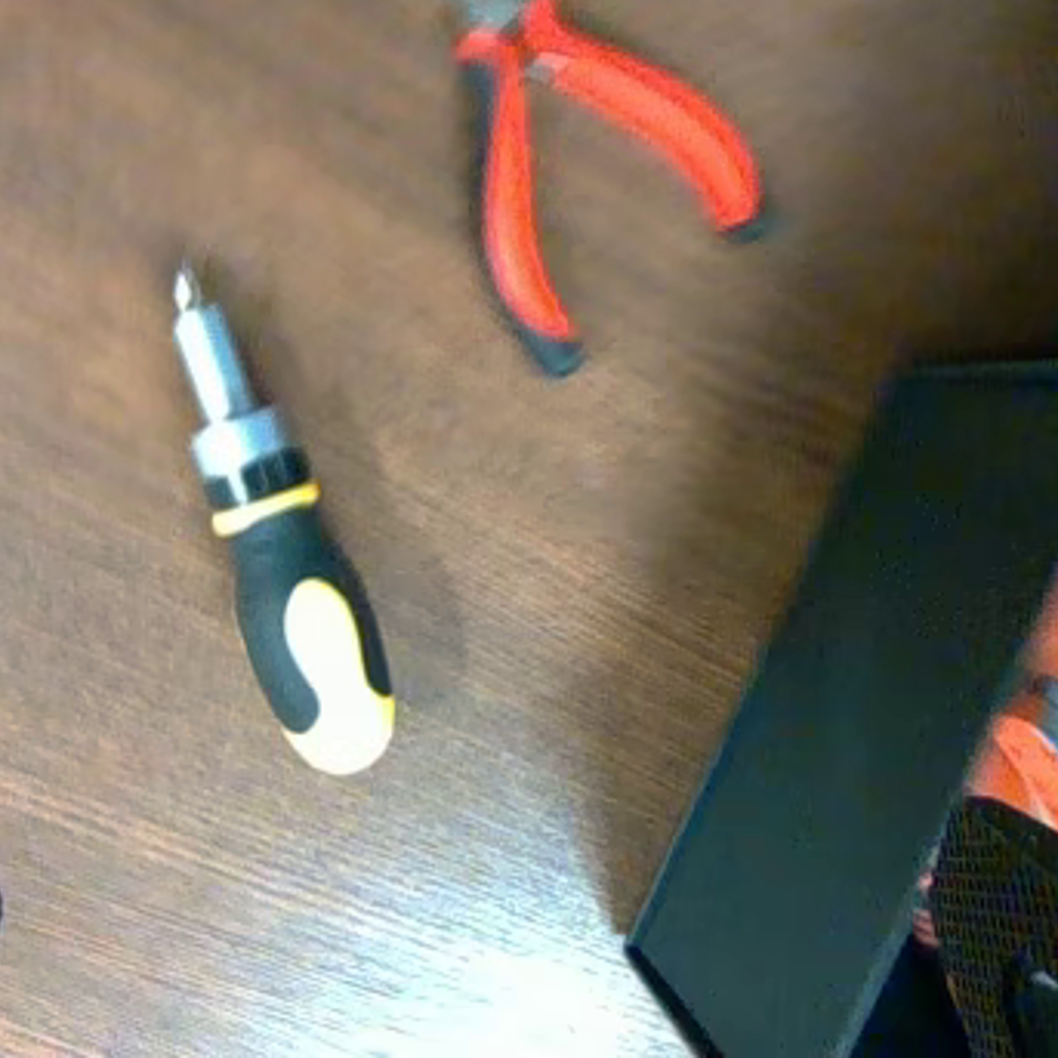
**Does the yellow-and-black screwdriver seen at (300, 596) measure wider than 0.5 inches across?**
Yep

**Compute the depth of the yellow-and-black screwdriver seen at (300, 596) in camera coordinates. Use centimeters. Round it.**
Depth: 22 centimeters.

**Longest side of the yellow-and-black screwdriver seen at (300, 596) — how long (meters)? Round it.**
I'd put the yellow-and-black screwdriver seen at (300, 596) at 0.12 meters.

